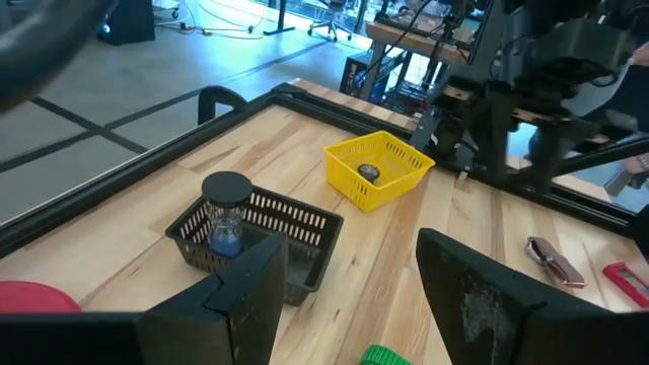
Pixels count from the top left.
Lining my fingers up with the black basket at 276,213 takes a sideways move of 7 cm left.
The lateral move that lines the hand up with the dark cap at 226,184 is 10 cm left.
